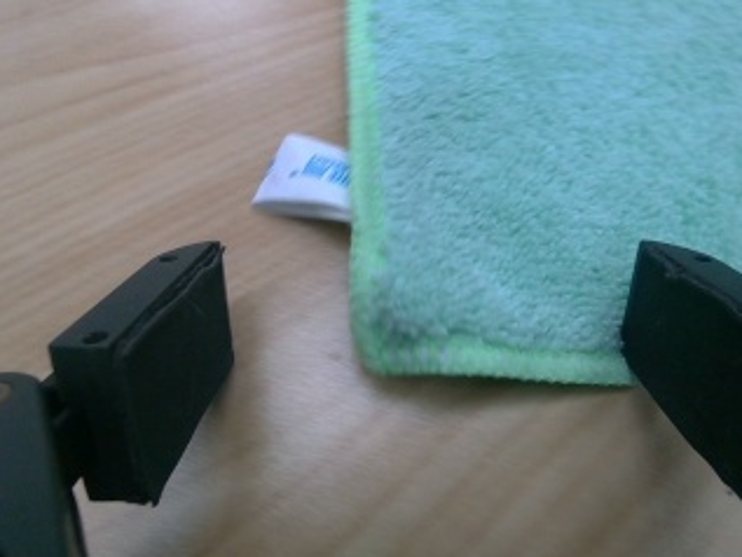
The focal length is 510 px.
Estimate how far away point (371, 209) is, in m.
0.10
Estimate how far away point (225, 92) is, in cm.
12.8
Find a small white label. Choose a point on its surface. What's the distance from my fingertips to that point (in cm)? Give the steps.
Where the fingertips would meet: at (441, 307), depth ≈ 11.2 cm
Small white label: at (305, 176), depth ≈ 11.3 cm
Ahead = object depth - fingertip depth = 11.3 - 11.2 = 0.1 cm
Right of the fingertips ≈ -3.0 cm
Down from the fingertips ≈ -2.9 cm
Straight-line distance = √(ahead² + right² + down²) = √(0.1² + (-3.0)² + (-2.9)²) = 4.2 cm
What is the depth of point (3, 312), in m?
0.10
